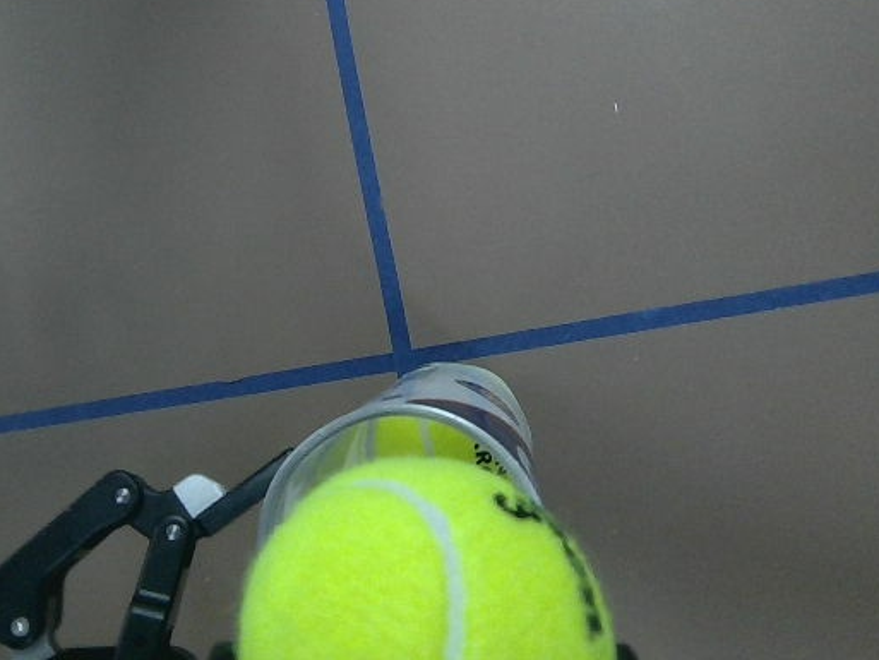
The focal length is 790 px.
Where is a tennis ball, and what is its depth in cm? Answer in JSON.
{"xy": [415, 558], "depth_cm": 13.0}
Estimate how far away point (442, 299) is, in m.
0.419
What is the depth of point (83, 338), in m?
0.456
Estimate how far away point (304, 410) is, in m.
0.428
